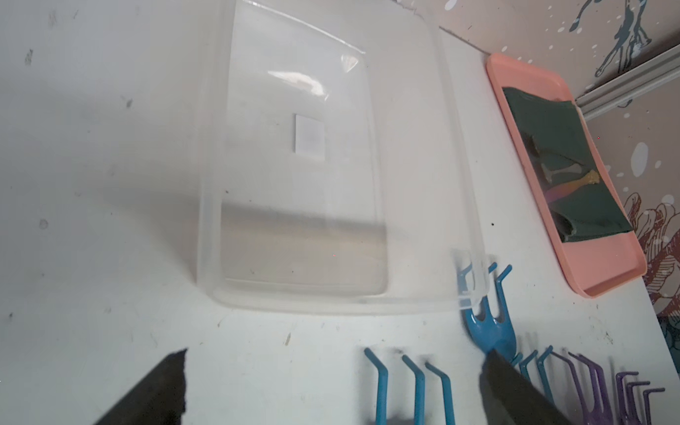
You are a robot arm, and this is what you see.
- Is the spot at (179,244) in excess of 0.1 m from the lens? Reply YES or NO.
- YES
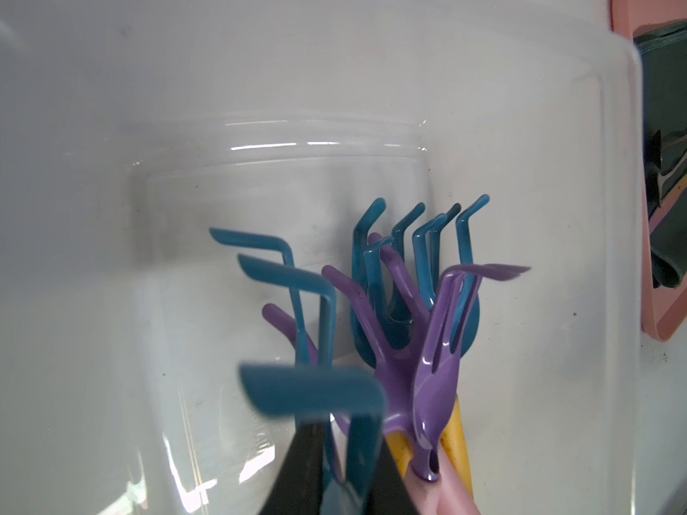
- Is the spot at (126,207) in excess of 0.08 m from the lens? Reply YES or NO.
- YES
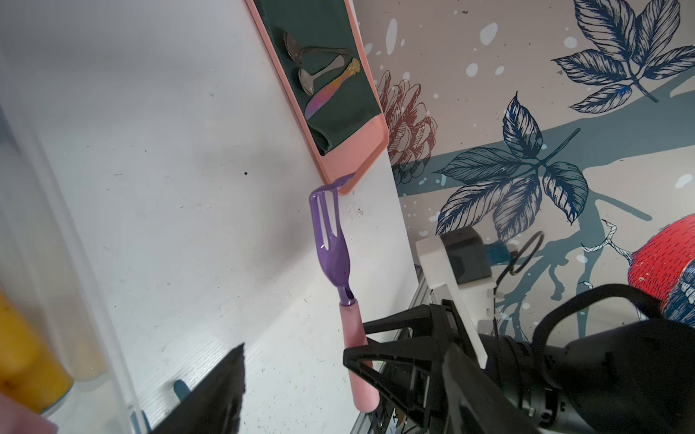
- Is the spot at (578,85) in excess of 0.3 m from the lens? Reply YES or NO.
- YES
